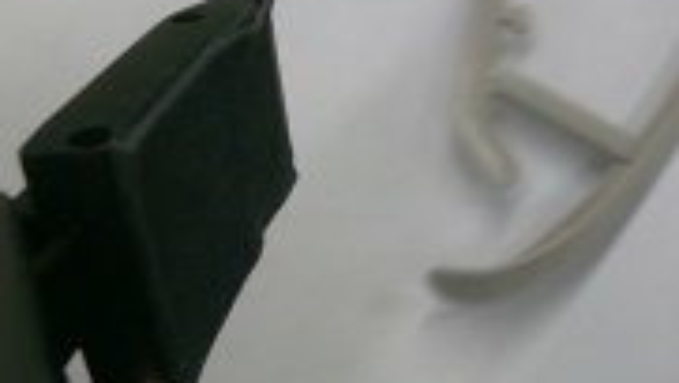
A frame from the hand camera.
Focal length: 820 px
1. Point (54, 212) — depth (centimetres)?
~8.3 cm
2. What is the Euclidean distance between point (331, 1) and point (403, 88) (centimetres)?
~4.0 cm
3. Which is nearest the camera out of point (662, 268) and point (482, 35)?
point (662, 268)
